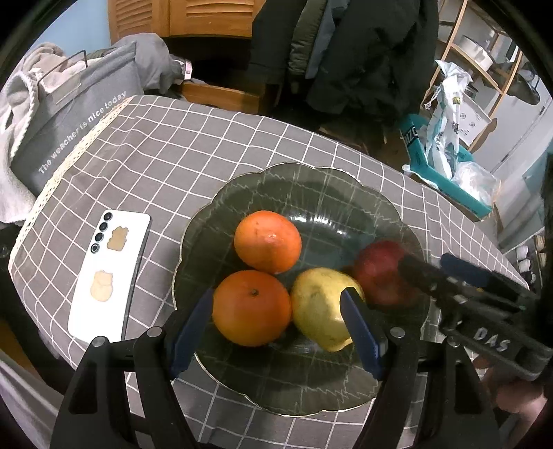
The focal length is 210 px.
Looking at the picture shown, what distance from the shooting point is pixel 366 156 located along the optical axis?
0.29 meters

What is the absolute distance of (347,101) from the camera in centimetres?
42.8

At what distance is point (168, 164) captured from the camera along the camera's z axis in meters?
0.25

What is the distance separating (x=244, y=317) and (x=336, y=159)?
9.49 inches

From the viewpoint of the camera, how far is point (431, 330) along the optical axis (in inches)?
7.17

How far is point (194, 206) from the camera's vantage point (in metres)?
0.24

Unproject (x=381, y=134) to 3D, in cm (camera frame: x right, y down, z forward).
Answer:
(36.2, -33.4, 59.8)

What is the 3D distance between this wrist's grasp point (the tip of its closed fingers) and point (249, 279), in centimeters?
3.4

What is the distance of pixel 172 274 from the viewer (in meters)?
0.20

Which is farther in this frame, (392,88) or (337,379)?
(392,88)

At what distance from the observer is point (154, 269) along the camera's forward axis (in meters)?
0.20

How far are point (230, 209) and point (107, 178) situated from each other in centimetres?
19.7

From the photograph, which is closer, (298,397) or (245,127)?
(298,397)

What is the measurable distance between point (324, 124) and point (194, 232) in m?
0.74

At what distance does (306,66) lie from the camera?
390mm

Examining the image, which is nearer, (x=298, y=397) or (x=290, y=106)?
(x=298, y=397)

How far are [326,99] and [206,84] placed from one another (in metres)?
0.48

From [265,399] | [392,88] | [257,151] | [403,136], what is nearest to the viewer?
[265,399]

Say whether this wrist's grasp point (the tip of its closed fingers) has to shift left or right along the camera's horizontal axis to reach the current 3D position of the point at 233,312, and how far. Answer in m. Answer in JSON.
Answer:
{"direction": "left", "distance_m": 0.030}

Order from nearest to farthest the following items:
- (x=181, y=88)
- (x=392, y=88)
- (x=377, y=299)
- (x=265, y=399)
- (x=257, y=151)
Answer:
(x=265, y=399) → (x=377, y=299) → (x=257, y=151) → (x=392, y=88) → (x=181, y=88)

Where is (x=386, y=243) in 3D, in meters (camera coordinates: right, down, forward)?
(0.101, 0.009, 0.174)

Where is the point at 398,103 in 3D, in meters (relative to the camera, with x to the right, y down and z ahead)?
(0.327, -0.345, 0.415)

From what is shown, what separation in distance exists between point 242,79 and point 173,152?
56.5 cm

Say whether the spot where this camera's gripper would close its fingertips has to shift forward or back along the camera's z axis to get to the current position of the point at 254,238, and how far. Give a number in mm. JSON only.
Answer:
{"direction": "forward", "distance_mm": 41}

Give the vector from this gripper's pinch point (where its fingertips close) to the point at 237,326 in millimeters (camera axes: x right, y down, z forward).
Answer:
(-27, 33, 12)

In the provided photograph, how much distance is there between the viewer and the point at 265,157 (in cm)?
27.1

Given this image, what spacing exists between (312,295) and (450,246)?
0.903 ft
